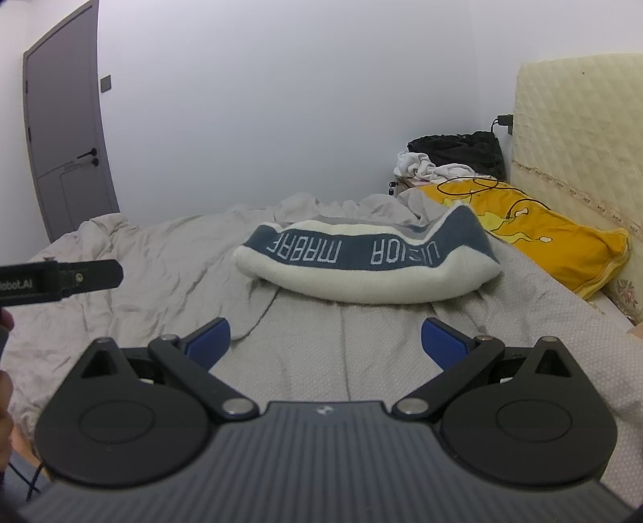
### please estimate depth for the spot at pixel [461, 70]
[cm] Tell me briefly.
Somewhere near 107 centimetres.

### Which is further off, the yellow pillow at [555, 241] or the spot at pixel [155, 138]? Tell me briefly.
The spot at pixel [155, 138], I'd say.

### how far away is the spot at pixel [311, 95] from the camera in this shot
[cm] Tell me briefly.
Roughly 116 centimetres.

